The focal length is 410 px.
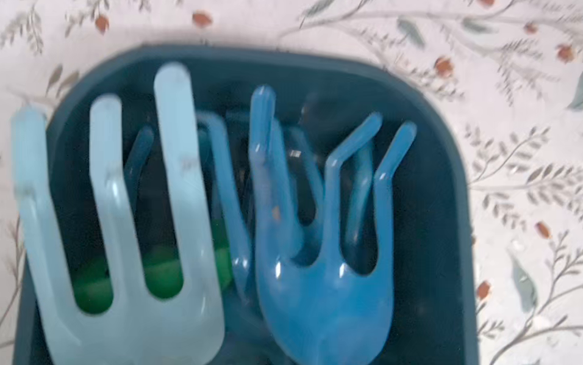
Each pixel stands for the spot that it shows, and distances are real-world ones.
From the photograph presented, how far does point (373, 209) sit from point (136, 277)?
0.106 metres

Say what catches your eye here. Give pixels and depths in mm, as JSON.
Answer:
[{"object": "teal storage box", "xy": [441, 248], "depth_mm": 175}]

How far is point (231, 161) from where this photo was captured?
0.149m

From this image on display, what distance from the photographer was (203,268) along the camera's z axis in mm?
140

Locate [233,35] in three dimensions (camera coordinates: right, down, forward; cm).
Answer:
(-3.5, -7.7, 24.0)

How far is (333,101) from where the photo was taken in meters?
0.186

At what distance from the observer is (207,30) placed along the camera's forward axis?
0.777ft

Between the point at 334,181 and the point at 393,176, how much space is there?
3.3 centimetres

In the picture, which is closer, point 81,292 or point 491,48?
point 81,292

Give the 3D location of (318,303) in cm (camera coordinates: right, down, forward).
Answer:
(0.9, 4.3, 15.4)

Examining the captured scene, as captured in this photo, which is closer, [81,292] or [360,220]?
[81,292]

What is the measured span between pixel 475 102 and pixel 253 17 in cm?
13.4

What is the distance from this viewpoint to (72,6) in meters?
0.221

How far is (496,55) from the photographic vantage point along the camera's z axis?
0.275 m

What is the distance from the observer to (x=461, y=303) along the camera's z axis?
6.38 inches

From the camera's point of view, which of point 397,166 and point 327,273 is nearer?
point 327,273

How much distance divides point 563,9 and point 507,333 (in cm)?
18.7

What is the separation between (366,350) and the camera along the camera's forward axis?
162mm
